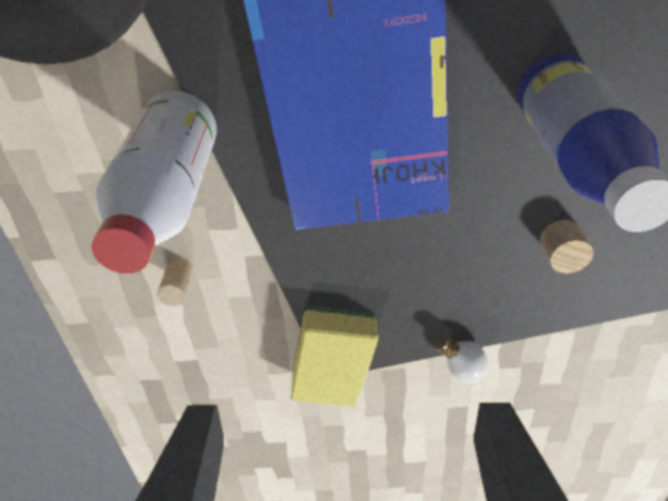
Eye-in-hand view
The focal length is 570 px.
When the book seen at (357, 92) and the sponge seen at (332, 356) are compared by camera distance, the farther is the sponge.
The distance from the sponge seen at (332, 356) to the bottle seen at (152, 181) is 26.3 cm.
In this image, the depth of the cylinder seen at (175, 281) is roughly 46.4 cm.
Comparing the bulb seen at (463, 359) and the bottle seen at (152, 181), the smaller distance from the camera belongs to the bottle.
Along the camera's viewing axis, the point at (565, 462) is 68.8 cm out.
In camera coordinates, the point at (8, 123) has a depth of 40.9 cm.
